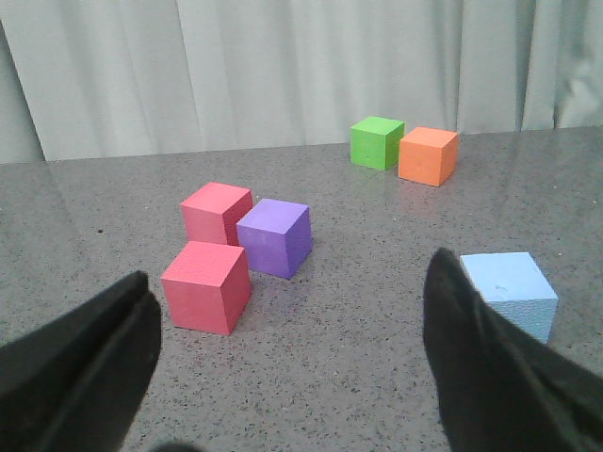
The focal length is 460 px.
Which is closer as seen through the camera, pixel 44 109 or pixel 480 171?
pixel 480 171

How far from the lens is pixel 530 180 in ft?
2.113

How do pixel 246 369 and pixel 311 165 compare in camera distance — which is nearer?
pixel 246 369

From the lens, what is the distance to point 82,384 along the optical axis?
0.251 feet

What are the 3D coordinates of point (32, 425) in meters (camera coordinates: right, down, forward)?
(-0.039, 0.032, 0.067)

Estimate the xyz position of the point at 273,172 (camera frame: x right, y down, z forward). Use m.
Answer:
(-0.045, -0.051, 0.730)

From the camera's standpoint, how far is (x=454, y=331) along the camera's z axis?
0.096 meters

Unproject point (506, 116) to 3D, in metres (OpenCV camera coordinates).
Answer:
(0.342, -0.149, 0.779)

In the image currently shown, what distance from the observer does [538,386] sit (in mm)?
72

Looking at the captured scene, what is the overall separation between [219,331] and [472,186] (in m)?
0.402

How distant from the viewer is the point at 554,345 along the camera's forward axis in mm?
398

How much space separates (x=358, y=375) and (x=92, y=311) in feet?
1.106

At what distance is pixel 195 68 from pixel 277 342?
50.0 cm

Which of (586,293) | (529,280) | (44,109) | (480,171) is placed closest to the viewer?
(529,280)

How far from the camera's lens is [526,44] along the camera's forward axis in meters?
0.724

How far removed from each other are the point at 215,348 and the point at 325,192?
301 millimetres

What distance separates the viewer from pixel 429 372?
38.4 cm

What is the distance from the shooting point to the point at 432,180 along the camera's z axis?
2.119 ft

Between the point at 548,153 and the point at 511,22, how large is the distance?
8.10 inches

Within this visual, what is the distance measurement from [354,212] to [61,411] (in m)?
0.547

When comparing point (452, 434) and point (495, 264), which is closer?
point (452, 434)

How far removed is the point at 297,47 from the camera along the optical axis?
738 mm

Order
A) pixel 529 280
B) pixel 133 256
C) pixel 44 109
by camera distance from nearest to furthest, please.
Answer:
pixel 529 280
pixel 133 256
pixel 44 109
